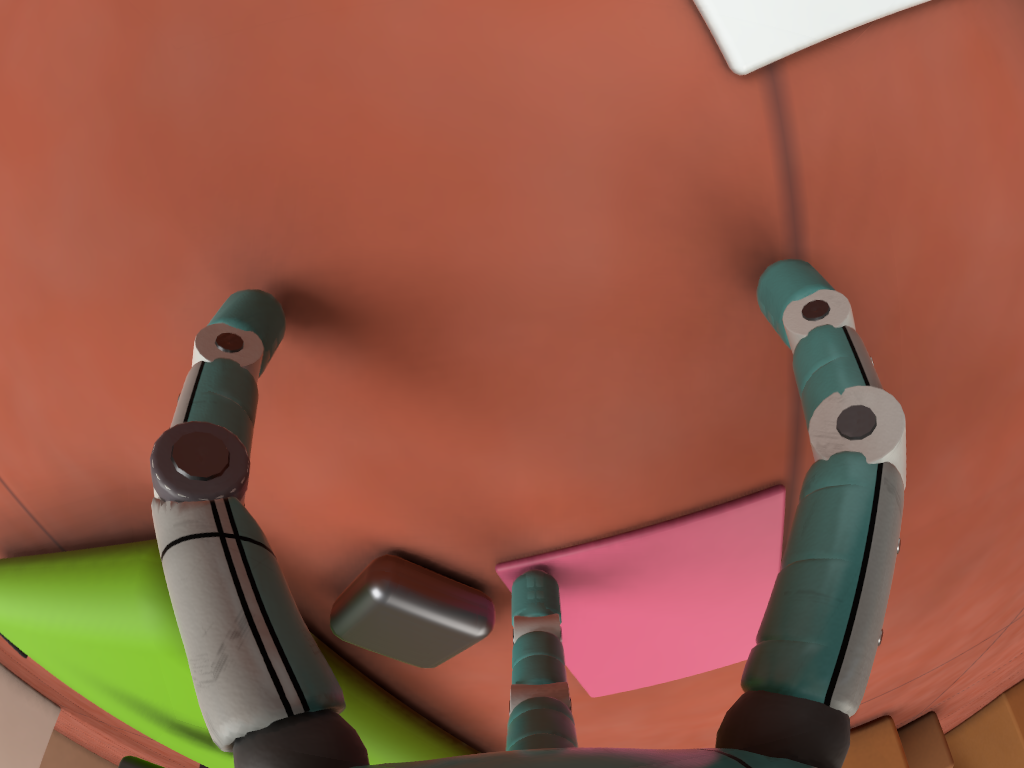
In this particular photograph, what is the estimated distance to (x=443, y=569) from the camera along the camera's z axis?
164 mm

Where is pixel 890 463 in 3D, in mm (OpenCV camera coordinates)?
(50, 10, 52)

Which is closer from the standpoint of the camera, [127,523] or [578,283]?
[578,283]

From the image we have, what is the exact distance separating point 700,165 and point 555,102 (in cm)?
3.2

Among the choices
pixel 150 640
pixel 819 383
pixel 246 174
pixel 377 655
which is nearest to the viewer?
pixel 819 383

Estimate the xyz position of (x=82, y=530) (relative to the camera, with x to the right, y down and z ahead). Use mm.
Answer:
(-205, 70, 167)

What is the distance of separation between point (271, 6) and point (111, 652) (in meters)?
0.224

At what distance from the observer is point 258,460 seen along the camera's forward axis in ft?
0.447

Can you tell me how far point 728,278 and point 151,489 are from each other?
197 mm

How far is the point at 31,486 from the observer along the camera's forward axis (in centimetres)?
15.3

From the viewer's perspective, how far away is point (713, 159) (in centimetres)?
9.0

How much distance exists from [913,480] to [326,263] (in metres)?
0.212

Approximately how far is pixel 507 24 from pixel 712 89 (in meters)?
0.042

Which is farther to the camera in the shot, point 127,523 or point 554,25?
point 127,523

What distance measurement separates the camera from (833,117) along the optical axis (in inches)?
3.23

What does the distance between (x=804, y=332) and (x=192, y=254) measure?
132 millimetres

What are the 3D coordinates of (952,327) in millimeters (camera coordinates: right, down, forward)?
(135, -17, 109)

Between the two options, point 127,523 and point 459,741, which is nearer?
point 127,523

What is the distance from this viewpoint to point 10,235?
0.297 ft

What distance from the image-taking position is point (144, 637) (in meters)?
0.121

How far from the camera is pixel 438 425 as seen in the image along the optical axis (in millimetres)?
128

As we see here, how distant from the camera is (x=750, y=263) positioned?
4.03 inches

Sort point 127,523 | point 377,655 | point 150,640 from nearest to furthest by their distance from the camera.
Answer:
point 150,640 < point 127,523 < point 377,655
